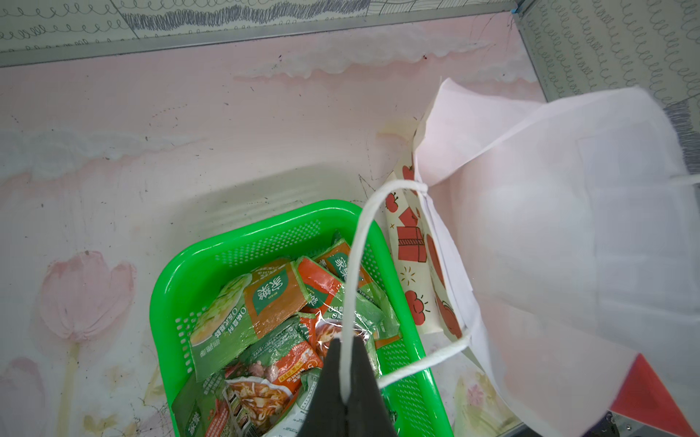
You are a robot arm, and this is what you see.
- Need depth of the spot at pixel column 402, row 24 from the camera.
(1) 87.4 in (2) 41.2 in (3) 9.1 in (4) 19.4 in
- 4
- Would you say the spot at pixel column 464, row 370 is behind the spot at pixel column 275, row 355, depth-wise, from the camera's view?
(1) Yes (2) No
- 1
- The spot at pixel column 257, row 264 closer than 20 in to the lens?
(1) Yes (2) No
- 1
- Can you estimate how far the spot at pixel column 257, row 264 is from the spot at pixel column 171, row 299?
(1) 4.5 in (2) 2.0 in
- 1
